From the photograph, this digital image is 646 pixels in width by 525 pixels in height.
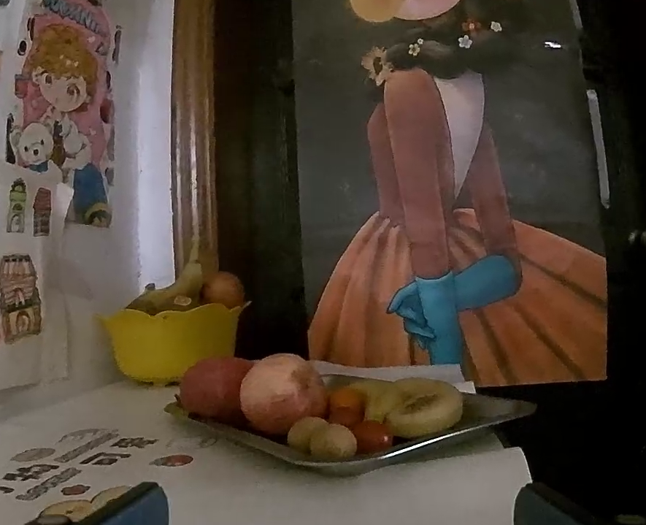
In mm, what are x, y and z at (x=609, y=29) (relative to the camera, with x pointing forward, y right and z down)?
(1003, 616, -544)

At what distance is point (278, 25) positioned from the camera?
3.645 feet

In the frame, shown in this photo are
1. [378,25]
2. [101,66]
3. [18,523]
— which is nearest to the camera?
[18,523]

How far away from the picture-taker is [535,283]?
999 millimetres

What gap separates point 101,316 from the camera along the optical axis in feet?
2.347

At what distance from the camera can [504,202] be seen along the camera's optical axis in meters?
1.018

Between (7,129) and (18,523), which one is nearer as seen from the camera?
(18,523)

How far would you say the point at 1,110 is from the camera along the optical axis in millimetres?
551

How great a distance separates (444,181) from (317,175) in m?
0.249

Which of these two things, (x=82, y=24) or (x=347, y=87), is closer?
(x=82, y=24)

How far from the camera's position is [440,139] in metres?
1.044

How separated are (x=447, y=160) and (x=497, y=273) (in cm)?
24.2

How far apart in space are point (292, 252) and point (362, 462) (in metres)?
0.807

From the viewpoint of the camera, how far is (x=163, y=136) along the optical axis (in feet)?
2.954

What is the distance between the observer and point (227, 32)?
97.3 centimetres

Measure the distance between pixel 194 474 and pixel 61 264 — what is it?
45.7 cm

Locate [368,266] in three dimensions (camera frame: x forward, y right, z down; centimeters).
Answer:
(105.3, 8.9, 0.7)
